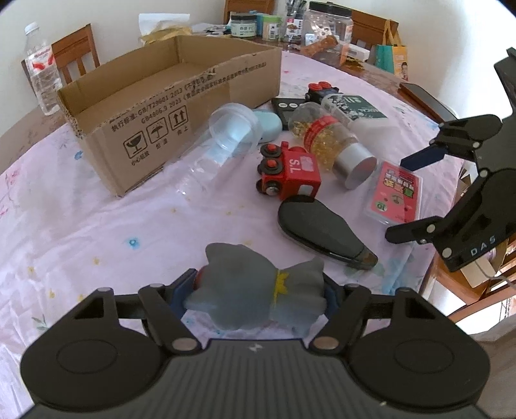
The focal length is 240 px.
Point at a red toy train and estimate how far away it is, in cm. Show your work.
Location: (288, 170)
Opposite edges: (257, 168), (320, 173)
Span in pixels = sqrt((320 - 257)^2 + (173 - 168)^2) = 63 px
Actual span ≈ 5.1 cm
Distance = focal length * actual span / span in pixels = 240 * 5.1 / 63 = 19.4 cm
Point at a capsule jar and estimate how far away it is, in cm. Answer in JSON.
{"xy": [332, 145], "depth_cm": 19.7}
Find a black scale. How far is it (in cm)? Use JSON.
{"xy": [285, 109], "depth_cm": 27.6}
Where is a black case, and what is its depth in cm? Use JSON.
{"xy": [322, 230], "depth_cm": 17.2}
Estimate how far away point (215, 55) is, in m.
0.324
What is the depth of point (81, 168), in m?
0.226
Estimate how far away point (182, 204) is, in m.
0.199
